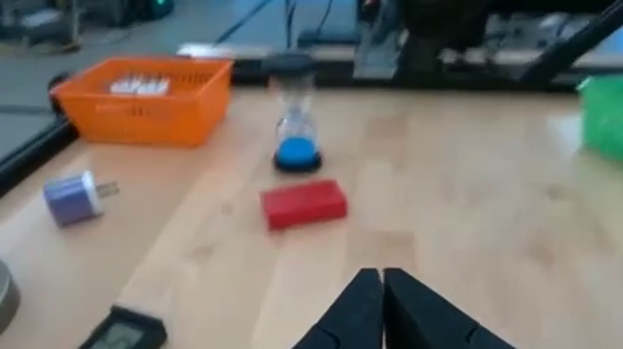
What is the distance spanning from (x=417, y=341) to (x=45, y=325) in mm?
272

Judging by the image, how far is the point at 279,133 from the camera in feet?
1.330

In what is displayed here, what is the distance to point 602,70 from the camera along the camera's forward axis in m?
0.575

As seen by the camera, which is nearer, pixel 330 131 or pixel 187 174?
pixel 187 174

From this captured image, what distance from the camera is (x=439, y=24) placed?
1.803 ft

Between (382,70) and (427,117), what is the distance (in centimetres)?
11.2

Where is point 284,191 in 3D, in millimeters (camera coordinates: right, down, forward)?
(-21, 13, 355)

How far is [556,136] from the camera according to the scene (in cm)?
44.8

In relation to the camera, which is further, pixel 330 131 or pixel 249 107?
pixel 249 107

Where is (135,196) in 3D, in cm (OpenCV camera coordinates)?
(-14.7, 1.9, 38.6)

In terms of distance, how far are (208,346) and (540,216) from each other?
0.841ft

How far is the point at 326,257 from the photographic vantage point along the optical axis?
12.22 inches

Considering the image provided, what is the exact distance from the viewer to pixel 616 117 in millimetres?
385

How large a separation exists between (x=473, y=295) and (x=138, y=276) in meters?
0.217

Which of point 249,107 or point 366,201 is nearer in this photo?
point 366,201

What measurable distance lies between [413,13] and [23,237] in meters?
0.458

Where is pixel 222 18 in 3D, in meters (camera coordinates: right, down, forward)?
(-0.750, -1.314, 3.975)

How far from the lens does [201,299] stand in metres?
0.282

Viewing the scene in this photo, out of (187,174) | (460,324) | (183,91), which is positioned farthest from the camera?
(183,91)

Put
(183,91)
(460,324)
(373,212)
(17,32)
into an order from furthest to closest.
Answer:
(17,32) > (183,91) > (373,212) > (460,324)

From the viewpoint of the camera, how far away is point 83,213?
35.7cm

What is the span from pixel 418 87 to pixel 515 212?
10.28 inches

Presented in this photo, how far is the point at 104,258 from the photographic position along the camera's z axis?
1.049 feet
